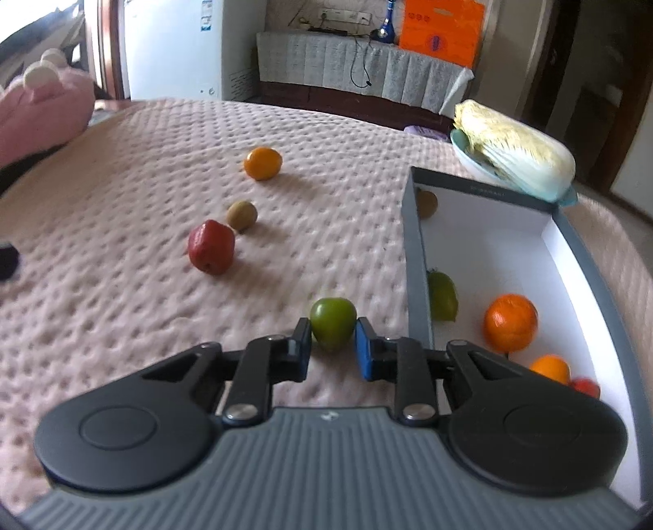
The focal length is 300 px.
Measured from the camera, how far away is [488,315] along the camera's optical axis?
172 mm

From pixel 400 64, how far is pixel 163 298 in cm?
160.9

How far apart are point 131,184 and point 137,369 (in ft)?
0.70

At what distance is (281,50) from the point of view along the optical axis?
57.12 inches

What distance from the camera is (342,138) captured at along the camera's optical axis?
1.250 feet

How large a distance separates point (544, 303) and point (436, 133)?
1516mm

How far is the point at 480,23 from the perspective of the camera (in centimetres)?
102.8

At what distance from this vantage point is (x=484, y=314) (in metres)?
0.19

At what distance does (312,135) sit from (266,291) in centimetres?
26.0

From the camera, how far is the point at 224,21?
1201 mm

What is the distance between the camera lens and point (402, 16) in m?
1.38

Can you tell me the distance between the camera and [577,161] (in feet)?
6.87

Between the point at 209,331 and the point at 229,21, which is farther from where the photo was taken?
the point at 229,21

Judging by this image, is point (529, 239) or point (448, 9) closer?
point (529, 239)

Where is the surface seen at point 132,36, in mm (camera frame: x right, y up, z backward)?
(-1294, 1398, -1259)

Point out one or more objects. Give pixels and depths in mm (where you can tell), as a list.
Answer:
- napa cabbage (518, 153): 313 mm
- orange (263, 163): 278 mm
- grey box (416, 265)
- green fruit (332, 328): 143 mm
- brown fruit (427, 203): 262 mm
- red apple (211, 247): 187 mm

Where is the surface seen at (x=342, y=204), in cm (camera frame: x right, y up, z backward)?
(1.0, 4.3, -27.6)

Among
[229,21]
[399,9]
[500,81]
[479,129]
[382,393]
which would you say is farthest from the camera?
[500,81]
